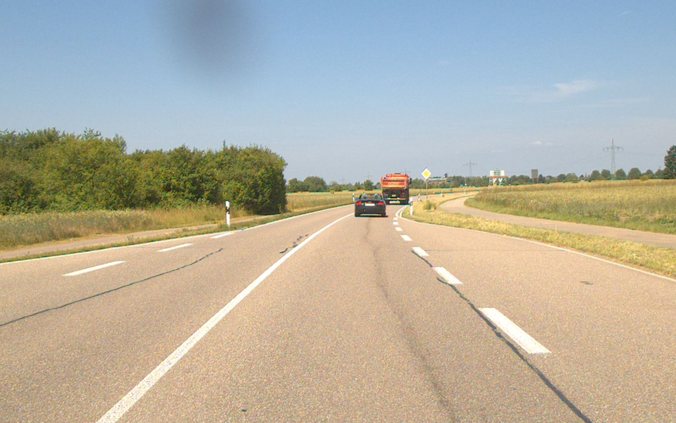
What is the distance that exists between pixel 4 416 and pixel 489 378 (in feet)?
12.1

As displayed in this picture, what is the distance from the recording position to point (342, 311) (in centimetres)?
1048

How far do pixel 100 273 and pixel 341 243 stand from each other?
9.97 m

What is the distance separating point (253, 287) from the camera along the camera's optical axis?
1305 centimetres

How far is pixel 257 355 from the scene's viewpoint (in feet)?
25.6

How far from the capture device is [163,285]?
13412 millimetres

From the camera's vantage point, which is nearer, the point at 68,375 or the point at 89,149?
the point at 68,375

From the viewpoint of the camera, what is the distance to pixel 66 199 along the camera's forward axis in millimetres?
55717

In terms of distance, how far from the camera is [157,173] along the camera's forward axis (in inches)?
2465

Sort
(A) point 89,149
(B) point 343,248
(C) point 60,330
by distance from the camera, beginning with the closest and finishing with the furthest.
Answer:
(C) point 60,330, (B) point 343,248, (A) point 89,149

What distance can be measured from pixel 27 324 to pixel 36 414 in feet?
13.1

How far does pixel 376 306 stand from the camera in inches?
433

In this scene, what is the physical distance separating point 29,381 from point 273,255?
42.2ft

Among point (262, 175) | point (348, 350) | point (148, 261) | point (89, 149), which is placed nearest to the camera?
point (348, 350)

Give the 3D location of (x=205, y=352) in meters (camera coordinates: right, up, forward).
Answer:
(-1.25, -1.26, 7.88)

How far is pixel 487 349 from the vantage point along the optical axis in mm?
8110

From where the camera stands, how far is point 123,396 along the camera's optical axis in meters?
6.22

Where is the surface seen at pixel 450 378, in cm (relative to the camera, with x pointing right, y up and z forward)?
(93, -131, 683)

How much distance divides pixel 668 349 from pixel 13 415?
5907mm

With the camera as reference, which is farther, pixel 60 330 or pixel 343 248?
pixel 343 248

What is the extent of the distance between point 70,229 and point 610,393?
3448 centimetres

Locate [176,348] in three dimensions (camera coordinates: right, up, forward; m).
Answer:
(-1.56, -1.26, 8.07)
